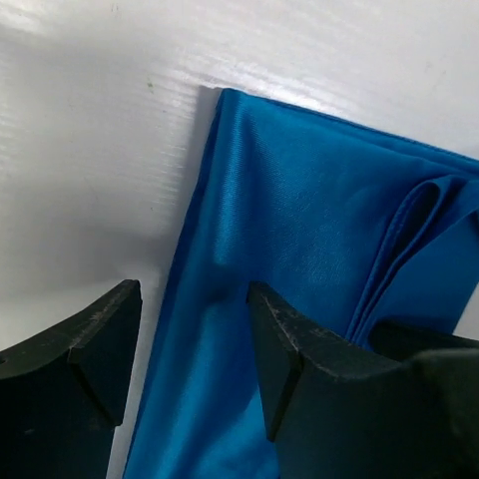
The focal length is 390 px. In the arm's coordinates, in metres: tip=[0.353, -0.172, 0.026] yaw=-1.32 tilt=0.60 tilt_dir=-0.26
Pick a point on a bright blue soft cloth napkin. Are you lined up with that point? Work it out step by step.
Bright blue soft cloth napkin: pixel (367, 225)
Where the gripper would land if it went straight down: (186, 276)
Error right in the picture ≈ 0.087 m
Error up in the picture ≈ 0.012 m
Picture right, in the arm's axes = (cos(yaw), sin(yaw)) = (cos(-1.32), sin(-1.32)) = (0.248, -0.969)
Picture up, in the arm's axes = (-sin(yaw), cos(yaw)) = (0.969, 0.248)
Move = error right · picture right + error up · picture up = 0.087 · (0.248, -0.969) + 0.012 · (0.969, 0.248) = (0.033, -0.081) m
Goal = tip + move = (0.353, -0.172) + (0.033, -0.081) = (0.386, -0.253) m
Distance to move = √(0.033² + (-0.081)²) = 0.087 m
Lined up (within 0.02 m)? 0.087 ≥ 0.02, so no
